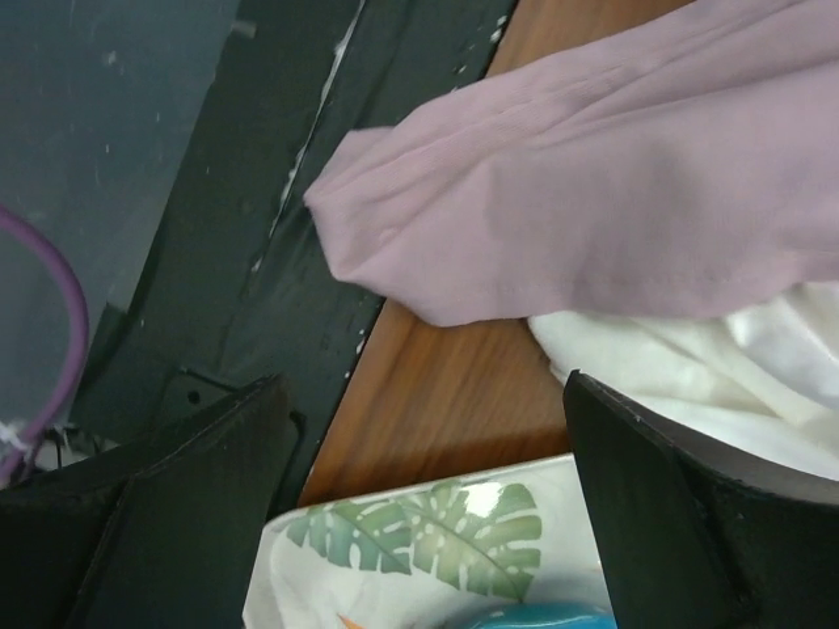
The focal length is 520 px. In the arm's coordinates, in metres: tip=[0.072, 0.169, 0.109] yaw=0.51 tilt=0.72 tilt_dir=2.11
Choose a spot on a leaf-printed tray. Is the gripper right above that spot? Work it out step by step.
Leaf-printed tray: pixel (426, 556)
Where the gripper would land: (432, 329)
Offset right in the picture ≈ -0.003 m
Offset up in the picture ≈ -0.120 m
Picture right, in the arm's axes = (cos(yaw), sin(yaw)) = (cos(0.51), sin(0.51)) = (0.873, 0.488)
Picture up, in the arm's axes = (-sin(yaw), cos(yaw)) = (-0.488, 0.873)
Move = offset right × picture right + offset up × picture up = -0.003 × (0.873, 0.488) + (-0.120) × (-0.488, 0.873) = (0.056, -0.106) m
Target = tip + move = (0.072, 0.169) + (0.056, -0.106) = (0.128, 0.063) m
Distance to move = √(0.056² + (-0.106)²) = 0.120 m
Lined up (within 0.02 m)? 0.120 ≥ 0.02, so no
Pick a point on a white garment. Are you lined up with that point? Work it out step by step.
White garment: pixel (750, 376)
Where the gripper would land: (432, 329)
Offset right in the picture ≈ 0.122 m
Offset up in the picture ≈ -0.010 m
Picture right, in the arm's axes = (cos(yaw), sin(yaw)) = (cos(0.51), sin(0.51)) = (0.873, 0.488)
Picture up, in the arm's axes = (-sin(yaw), cos(yaw)) = (-0.488, 0.873)
Move = offset right × picture right + offset up × picture up = 0.122 × (0.873, 0.488) + (-0.010) × (-0.488, 0.873) = (0.111, 0.051) m
Target = tip + move = (0.072, 0.169) + (0.111, 0.051) = (0.183, 0.220) m
Distance to move = √(0.111² + 0.051²) = 0.122 m
Lined up (within 0.02 m)? 0.122 ≥ 0.02, so no
